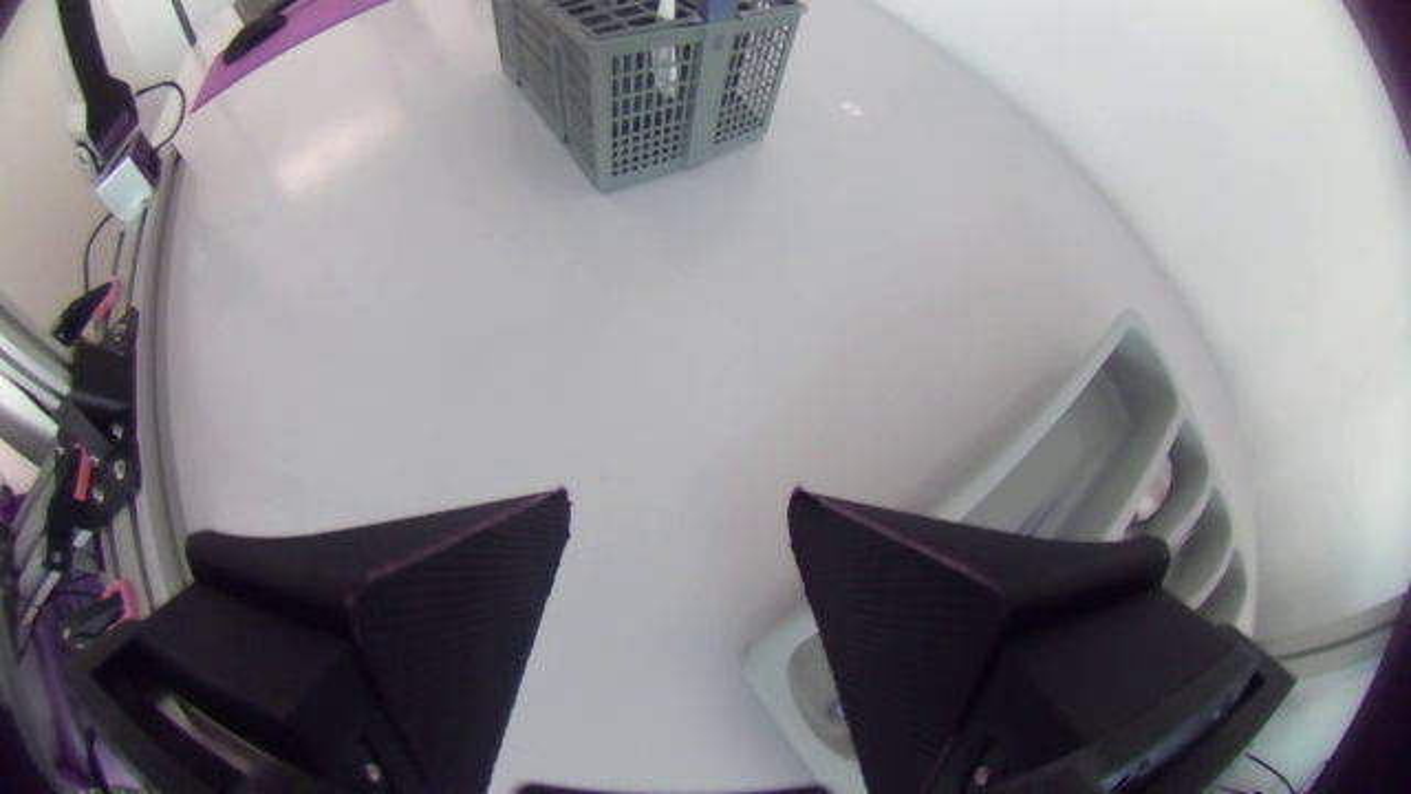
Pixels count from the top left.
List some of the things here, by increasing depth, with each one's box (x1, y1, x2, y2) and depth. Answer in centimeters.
1. white plastic utensil: [653, 0, 679, 99]; 24.8 cm
2. gray plastic basket: [492, 0, 805, 190]; 25.0 cm

